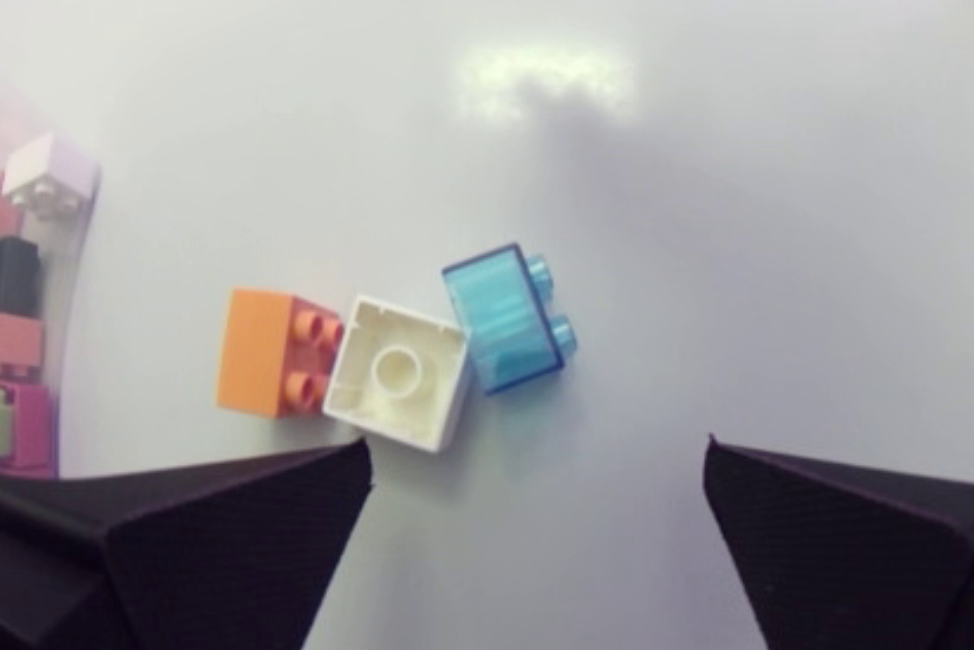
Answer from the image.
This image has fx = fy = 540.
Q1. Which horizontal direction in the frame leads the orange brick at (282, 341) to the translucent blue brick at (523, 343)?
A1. right

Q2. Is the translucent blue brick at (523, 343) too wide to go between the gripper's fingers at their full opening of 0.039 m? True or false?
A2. False.

